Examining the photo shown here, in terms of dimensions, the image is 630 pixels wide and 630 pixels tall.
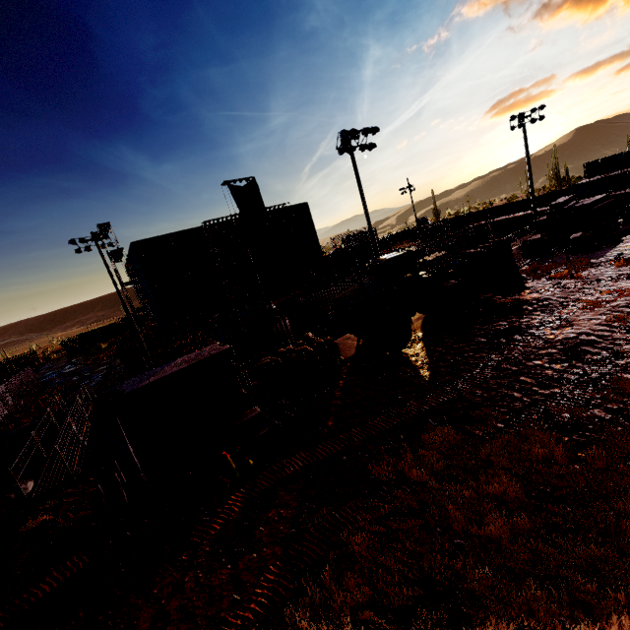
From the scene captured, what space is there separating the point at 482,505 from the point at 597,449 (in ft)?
9.71

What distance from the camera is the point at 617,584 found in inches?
184

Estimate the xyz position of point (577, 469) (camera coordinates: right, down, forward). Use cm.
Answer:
(544, 320, 654)

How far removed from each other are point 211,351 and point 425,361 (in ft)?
29.3

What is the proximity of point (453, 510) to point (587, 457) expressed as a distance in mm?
3144

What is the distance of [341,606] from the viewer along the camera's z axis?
5301 millimetres

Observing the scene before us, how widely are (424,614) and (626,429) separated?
616 cm

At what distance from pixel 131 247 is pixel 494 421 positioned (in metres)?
39.0

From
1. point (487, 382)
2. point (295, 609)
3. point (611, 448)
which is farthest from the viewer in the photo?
point (487, 382)

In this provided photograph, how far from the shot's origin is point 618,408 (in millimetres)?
7836

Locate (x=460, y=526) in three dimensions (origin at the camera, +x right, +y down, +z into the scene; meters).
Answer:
(2.76, 4.02, 5.99)

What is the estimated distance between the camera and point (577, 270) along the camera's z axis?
60.5 feet

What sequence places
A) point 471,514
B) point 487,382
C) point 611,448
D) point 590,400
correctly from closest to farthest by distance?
point 471,514 < point 611,448 < point 590,400 < point 487,382

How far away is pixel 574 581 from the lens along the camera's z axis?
4.81 metres

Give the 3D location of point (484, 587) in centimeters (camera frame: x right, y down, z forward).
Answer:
(276, 443, 513)

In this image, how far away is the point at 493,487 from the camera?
6.56m

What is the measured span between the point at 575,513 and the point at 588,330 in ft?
27.2

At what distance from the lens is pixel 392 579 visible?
559cm

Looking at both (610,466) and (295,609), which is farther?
(610,466)

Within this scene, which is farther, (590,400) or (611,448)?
(590,400)

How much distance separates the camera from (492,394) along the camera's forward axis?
9.82 m

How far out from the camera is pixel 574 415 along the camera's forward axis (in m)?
7.93

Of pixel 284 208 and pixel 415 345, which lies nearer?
pixel 415 345
